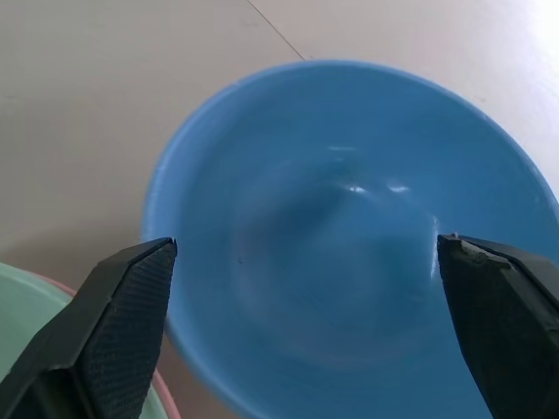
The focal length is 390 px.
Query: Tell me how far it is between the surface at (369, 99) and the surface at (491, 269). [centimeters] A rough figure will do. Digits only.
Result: 9
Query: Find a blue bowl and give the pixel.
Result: (354, 254)
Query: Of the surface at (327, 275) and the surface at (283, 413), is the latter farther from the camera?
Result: no
